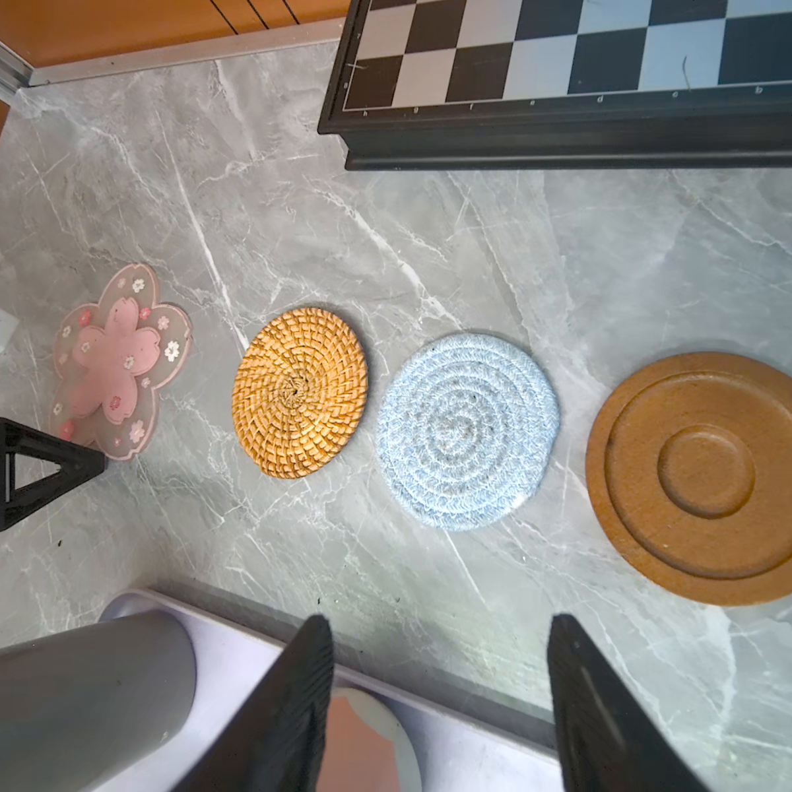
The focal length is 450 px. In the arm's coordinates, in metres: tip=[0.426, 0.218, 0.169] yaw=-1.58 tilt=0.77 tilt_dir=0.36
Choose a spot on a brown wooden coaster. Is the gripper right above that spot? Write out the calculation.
Brown wooden coaster: at (720, 476)
Where the gripper would land: (531, 554)
Gap right in the image ≈ 0.091 m
Gap up in the image ≈ 0.036 m
Image right, in the arm's axes = (cos(yaw), sin(yaw)) = (cos(-1.58), sin(-1.58)) = (-0.009, -1.000)
Image up, in the arm's axes = (-sin(yaw), cos(yaw)) = (1.000, -0.009)
Move = gap right × image right + gap up × image up = 0.091 × (-0.009, -1.000) + 0.036 × (1.000, -0.009) = (0.035, -0.091) m
Goal = tip + move = (0.426, 0.218) + (0.035, -0.091) = (0.461, 0.127) m
Distance to move = √(0.035² + (-0.091)²) = 0.097 m
Lined up (within 0.02 m)? 0.097 ≥ 0.02, so no
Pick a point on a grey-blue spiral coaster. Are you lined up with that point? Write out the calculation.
Grey-blue spiral coaster: at (469, 416)
Where the gripper would land: (531, 554)
Gap right in the image ≈ -0.031 m
Gap up in the image ≈ 0.071 m
Image right, in the arm's axes = (cos(yaw), sin(yaw)) = (cos(-1.58), sin(-1.58)) = (-0.009, -1.000)
Image up, in the arm's axes = (-sin(yaw), cos(yaw)) = (1.000, -0.009)
Move = gap right × image right + gap up × image up = -0.031 × (-0.009, -1.000) + 0.071 × (1.000, -0.009) = (0.071, 0.030) m
Goal = tip + move = (0.426, 0.218) + (0.071, 0.030) = (0.497, 0.248) m
Distance to move = √(0.071² + 0.030²) = 0.077 m
Lined up (within 0.02 m)? 0.077 ≥ 0.02, so no
